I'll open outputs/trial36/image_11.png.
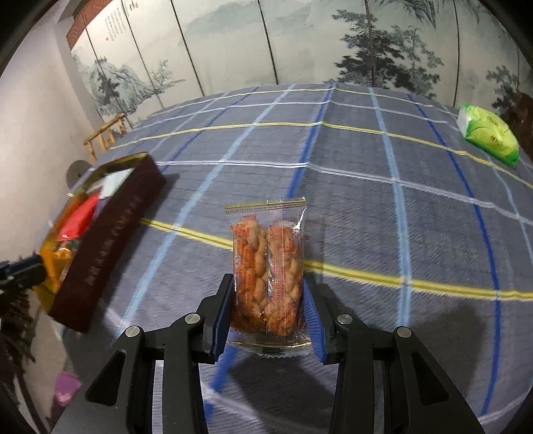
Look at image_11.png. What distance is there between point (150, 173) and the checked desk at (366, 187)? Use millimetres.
A straight line from point (150, 173) to the checked desk at (366, 187) would be 251 millimetres long.
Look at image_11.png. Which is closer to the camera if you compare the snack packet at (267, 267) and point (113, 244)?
Of the snack packet at (267, 267) and point (113, 244), the one in front from the camera's view is the snack packet at (267, 267).
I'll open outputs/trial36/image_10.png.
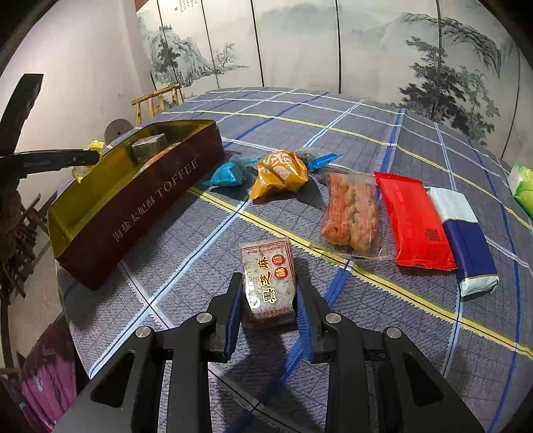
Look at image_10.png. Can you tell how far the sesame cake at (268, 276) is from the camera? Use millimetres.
From where the picture was taken, the sesame cake at (268, 276) is about 109 millimetres away.
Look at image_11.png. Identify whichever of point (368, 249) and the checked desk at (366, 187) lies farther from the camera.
Of the two, point (368, 249) and the checked desk at (366, 187), the farther is the checked desk at (366, 187).
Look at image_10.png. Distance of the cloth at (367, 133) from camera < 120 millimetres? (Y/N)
N
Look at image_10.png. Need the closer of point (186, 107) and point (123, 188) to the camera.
When point (186, 107) and point (123, 188) are compared by distance to the camera, the closer is point (123, 188).
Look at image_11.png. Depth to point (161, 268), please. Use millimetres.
The z-distance from the camera to point (161, 268) is 165 millimetres.
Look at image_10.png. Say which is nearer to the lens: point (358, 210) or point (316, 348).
Weighing point (358, 210) against point (316, 348) for camera distance, the nearer is point (316, 348).
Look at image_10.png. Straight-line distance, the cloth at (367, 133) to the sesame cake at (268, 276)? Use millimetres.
The cloth at (367, 133) and the sesame cake at (268, 276) are 284 millimetres apart.
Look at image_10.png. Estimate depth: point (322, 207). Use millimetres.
From the lens, point (322, 207) is about 174 millimetres away.
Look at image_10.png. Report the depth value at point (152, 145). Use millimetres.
The range from the camera to point (152, 145) is 252 millimetres.
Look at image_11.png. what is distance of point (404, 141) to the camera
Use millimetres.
The depth at point (404, 141) is 216 millimetres.
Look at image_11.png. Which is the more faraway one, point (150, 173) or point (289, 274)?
Between point (150, 173) and point (289, 274), the greater distance from the camera belongs to point (150, 173).
